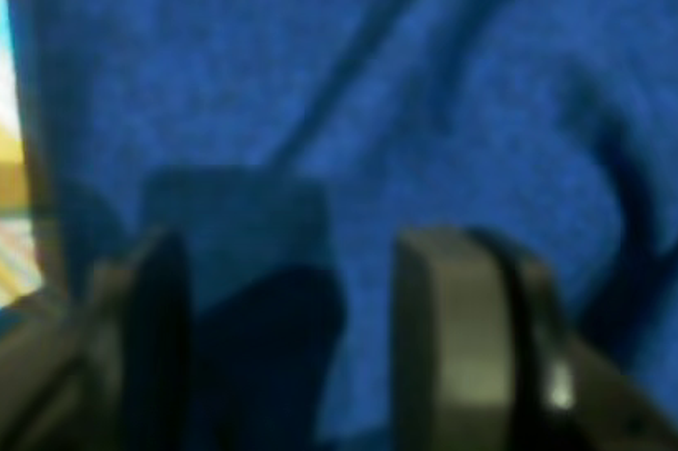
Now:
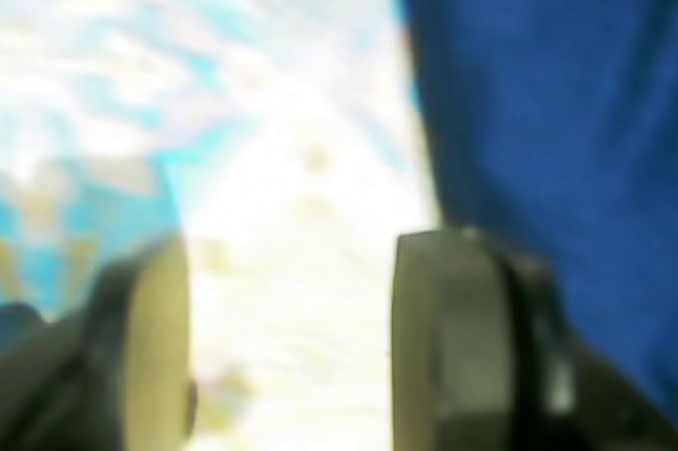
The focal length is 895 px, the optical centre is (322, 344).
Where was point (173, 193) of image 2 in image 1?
hidden
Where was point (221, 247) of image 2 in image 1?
hidden
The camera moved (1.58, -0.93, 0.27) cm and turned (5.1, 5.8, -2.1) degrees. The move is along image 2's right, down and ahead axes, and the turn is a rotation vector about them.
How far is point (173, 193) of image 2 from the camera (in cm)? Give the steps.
Match in image 1: hidden, so can't triangulate
Depth by eye: about 18.8 cm
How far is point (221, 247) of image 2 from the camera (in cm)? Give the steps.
Match in image 1: hidden, so can't triangulate
Depth by eye: about 19.5 cm
